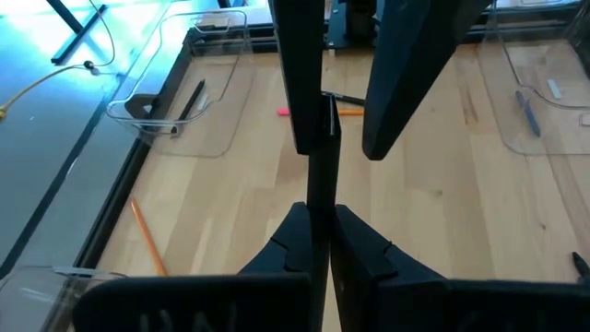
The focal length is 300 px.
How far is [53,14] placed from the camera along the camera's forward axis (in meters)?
2.769

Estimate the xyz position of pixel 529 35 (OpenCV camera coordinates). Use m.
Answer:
(0.415, -0.239, 0.528)

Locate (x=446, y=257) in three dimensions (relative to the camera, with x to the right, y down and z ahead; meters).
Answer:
(0.182, 0.108, 0.362)

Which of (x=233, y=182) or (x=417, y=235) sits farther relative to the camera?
(x=233, y=182)

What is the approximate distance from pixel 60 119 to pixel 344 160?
7.344 feet

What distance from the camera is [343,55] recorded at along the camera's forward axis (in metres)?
0.586

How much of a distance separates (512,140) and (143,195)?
57.1 cm

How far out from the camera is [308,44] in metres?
0.075

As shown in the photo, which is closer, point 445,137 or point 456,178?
point 456,178

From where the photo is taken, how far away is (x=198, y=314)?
1.42 inches

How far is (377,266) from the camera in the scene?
0.062m

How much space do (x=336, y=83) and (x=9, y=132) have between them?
2422 millimetres

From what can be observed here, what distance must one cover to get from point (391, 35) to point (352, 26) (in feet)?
1.732

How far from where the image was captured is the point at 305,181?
45.0 cm

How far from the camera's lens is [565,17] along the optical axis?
0.510 meters

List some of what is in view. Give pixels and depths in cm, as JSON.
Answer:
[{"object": "held pen", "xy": [321, 193], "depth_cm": 10.0}]

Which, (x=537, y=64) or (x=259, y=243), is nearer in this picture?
(x=259, y=243)

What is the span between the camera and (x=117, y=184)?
0.485m
